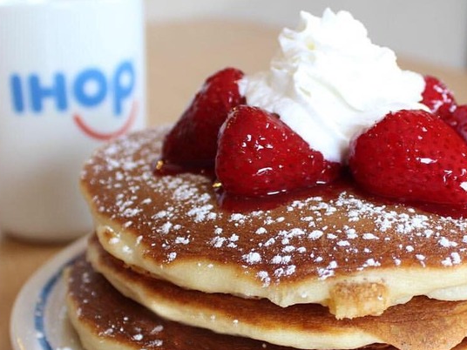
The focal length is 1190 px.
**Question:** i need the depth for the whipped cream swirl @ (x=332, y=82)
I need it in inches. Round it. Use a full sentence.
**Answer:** The distance between the lens and the whipped cream swirl @ (x=332, y=82) is 13 inches.

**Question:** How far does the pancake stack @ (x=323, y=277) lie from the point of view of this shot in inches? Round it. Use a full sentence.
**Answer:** The range from the camera to the pancake stack @ (x=323, y=277) is 11 inches.

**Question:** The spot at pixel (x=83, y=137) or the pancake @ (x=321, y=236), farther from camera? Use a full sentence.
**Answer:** Between the spot at pixel (x=83, y=137) and the pancake @ (x=321, y=236), the object deeper in the scene is the spot at pixel (x=83, y=137).

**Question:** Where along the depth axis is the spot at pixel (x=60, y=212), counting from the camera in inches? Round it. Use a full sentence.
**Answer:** In this image, the depth of the spot at pixel (x=60, y=212) is roughly 16 inches.

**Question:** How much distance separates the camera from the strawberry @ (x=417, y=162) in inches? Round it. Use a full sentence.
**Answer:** Seen from the camera, the strawberry @ (x=417, y=162) lies at a depth of 12 inches.

